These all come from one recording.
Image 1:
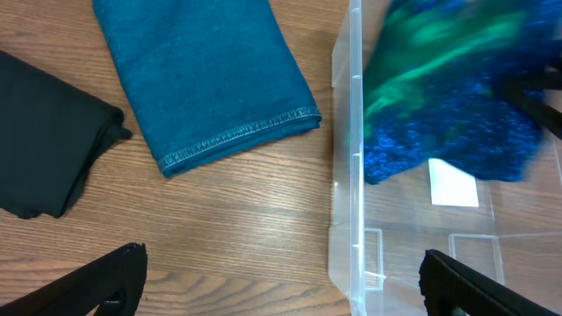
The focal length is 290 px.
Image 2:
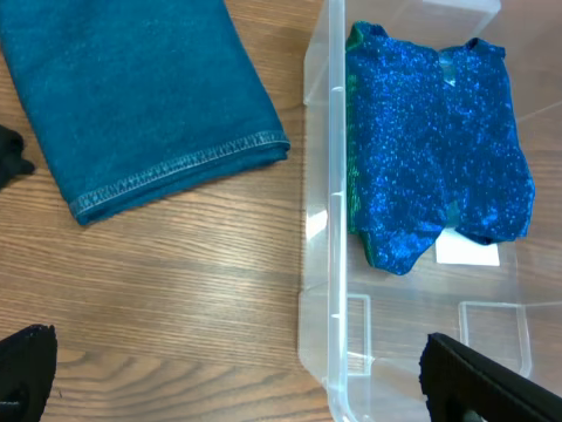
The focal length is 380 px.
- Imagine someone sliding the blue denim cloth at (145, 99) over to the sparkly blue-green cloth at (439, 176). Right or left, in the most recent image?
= right
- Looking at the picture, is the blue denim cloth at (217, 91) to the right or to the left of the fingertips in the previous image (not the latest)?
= left
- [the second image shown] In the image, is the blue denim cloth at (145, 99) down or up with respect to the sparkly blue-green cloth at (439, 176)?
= up
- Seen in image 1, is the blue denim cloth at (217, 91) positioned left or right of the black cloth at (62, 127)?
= right
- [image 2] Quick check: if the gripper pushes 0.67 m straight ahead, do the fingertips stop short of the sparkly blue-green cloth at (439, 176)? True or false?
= false
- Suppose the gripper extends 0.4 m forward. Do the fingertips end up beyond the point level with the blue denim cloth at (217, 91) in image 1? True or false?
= true
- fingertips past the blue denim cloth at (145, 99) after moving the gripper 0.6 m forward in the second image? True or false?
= true
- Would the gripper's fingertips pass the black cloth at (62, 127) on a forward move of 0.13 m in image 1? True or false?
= false
